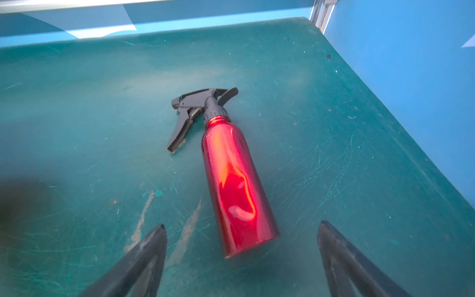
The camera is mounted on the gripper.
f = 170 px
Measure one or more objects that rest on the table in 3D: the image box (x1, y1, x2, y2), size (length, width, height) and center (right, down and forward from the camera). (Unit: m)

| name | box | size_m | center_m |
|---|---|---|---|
| red spray bottle | [167, 88, 280, 258] | [0.178, 0.090, 0.044] | [-0.031, 0.005, 0.179] |

